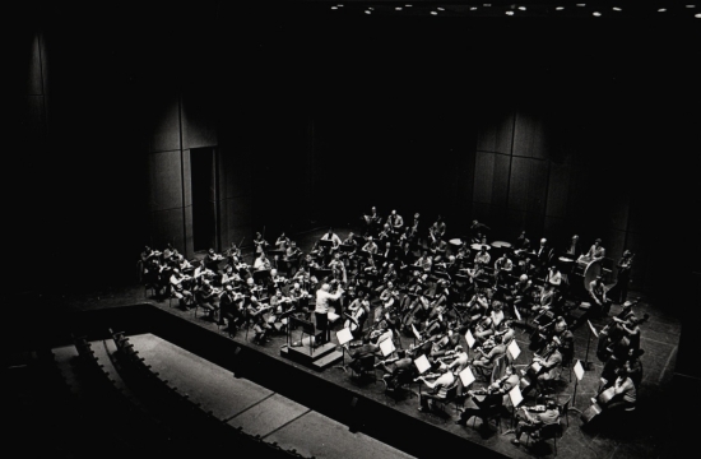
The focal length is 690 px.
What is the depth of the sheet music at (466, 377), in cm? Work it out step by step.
Edge pixels: (463, 369), (470, 385)
Physical span: about 25.9 cm
Span in the image = sqrt((470 - 463)^2 + (385 - 369)^2) = 17 px
Distance from the camera = focal length * physical span / span in the image = 690 * 25.9 / 17 = 1051.2 cm
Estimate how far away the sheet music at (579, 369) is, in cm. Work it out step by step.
Edge pixels: (575, 361), (582, 380)
Physical span: about 29.2 cm
Span in the image = sqrt((582 - 575)^2 + (380 - 361)^2) = 20 px
Distance from the camera = focal length * physical span / span in the image = 690 * 29.2 / 20 = 1007.4 cm
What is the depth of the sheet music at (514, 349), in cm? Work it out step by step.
Edge pixels: (513, 339), (513, 360)
Physical span: about 34.4 cm
Span in the image = 360 - 339 = 21 px
Distance from the camera = focal length * physical span / span in the image = 690 * 34.4 / 21 = 1130.3 cm
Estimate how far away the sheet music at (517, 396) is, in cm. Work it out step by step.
Edge pixels: (513, 387), (518, 405)
Physical span: about 27.3 cm
Span in the image = sqrt((518 - 513)^2 + (405 - 387)^2) = 19 px
Distance from the camera = focal length * physical span / span in the image = 690 * 27.3 / 19 = 991.4 cm
